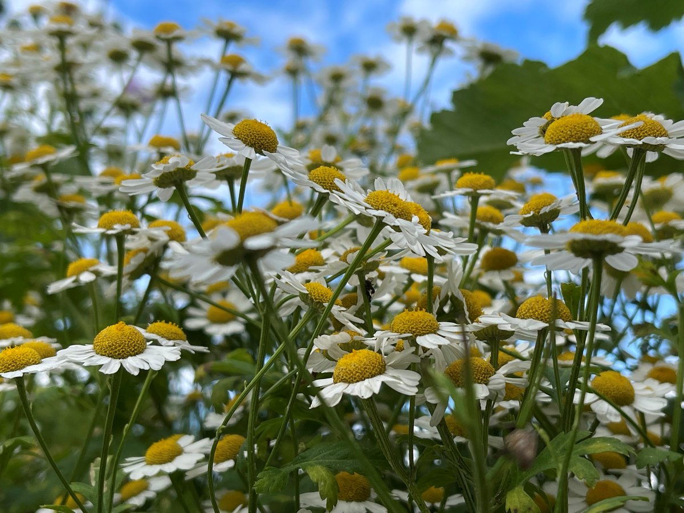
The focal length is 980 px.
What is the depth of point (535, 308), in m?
0.153
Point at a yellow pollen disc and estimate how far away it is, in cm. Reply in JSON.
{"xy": [571, 129], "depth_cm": 15.4}
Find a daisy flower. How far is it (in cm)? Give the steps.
Position in the image: (121, 351)
Endpoints: (61, 350), (180, 353)
Size in pixels = √((180 - 61)² + (353 - 350)²) = 119 px
Actual size ≈ 1.9 cm
Distance from the camera = focal length · actual size / size in pixels = 980 · 1.9 / 119 = 15.6 cm
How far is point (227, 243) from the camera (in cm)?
12.1
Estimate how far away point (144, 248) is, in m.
0.194
